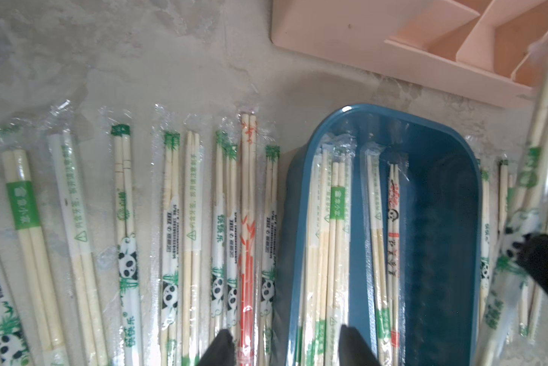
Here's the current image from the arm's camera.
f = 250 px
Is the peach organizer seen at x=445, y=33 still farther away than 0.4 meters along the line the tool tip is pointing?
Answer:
no
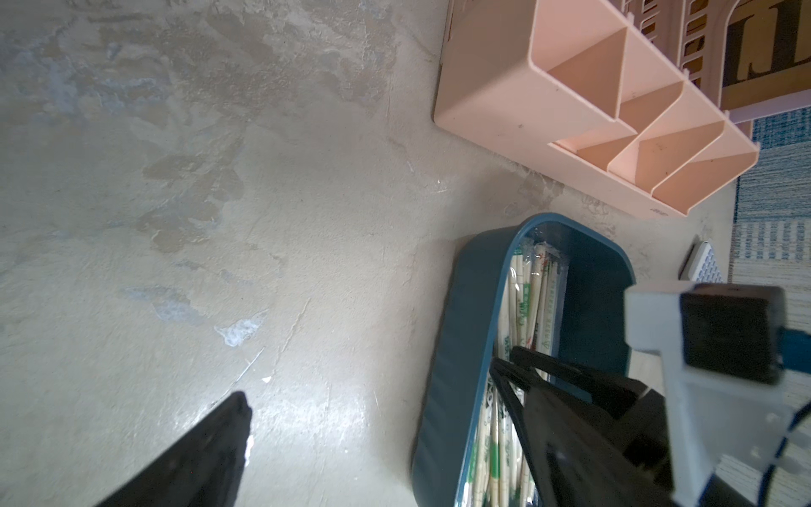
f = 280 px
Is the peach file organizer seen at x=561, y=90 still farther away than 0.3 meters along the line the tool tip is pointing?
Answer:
no
